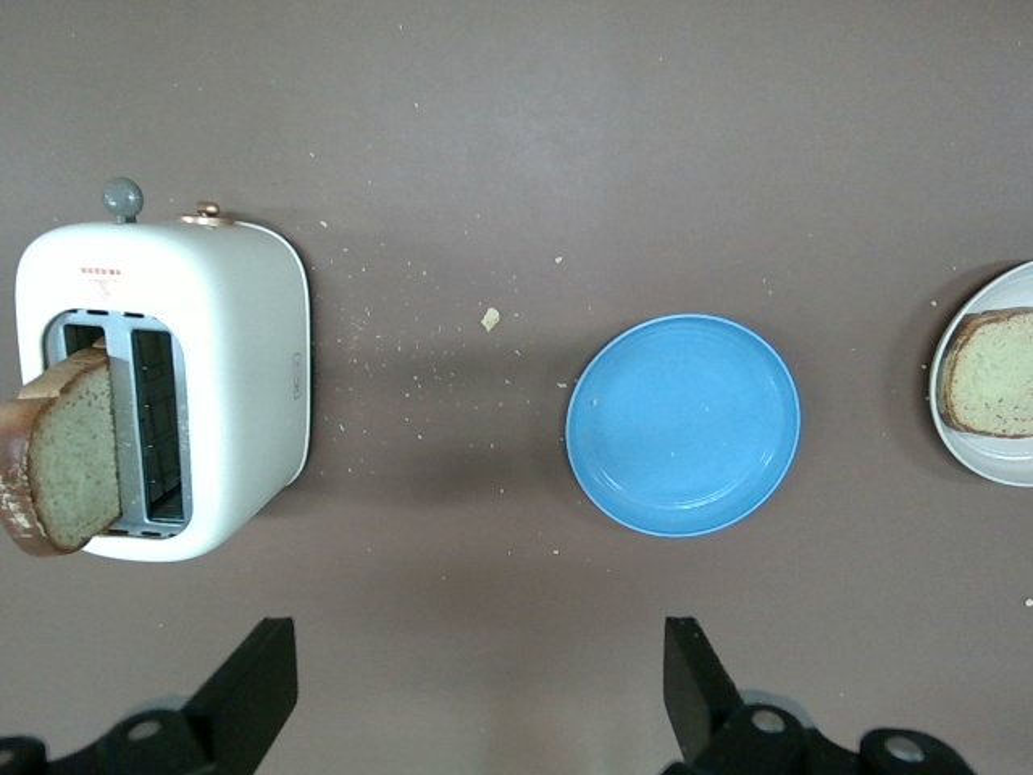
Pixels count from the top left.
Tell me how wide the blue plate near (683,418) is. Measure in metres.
About 0.197 m.
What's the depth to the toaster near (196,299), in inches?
About 14.8 in.
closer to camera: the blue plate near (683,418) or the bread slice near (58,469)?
The bread slice.
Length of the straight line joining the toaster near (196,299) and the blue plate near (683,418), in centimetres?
About 38.6 cm.
